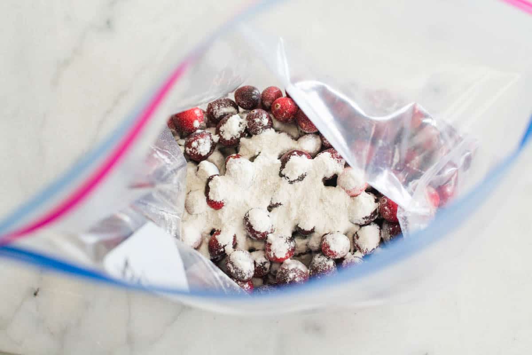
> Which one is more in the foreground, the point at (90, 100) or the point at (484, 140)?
Going with the point at (484, 140).
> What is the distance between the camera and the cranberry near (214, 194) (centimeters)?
Roughly 39.7 cm from the viewpoint.
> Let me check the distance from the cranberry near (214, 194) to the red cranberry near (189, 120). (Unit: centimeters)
roughly 4.6 cm
